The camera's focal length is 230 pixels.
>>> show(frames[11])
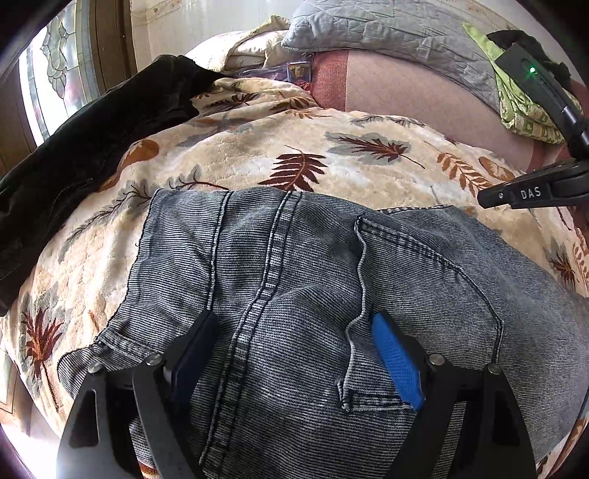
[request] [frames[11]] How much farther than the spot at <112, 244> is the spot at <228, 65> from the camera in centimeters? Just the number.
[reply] 28.7
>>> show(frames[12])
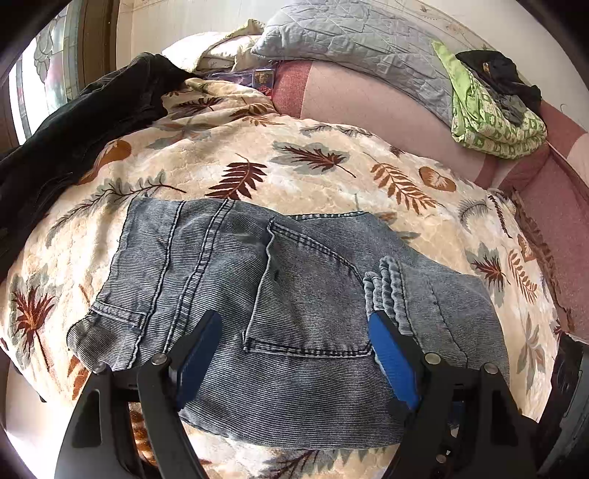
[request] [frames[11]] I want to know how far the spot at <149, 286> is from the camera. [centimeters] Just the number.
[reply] 11.4
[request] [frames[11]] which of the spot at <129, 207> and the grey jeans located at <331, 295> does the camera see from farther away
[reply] spot at <129, 207>
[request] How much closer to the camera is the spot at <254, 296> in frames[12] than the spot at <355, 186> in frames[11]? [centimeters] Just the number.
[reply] 7.4
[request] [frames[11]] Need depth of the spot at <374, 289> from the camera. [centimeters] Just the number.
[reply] 11.5
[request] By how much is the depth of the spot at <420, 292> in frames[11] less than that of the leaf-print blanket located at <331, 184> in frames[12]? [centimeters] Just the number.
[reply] 20.6
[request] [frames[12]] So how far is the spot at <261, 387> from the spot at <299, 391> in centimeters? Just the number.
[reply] 2.4
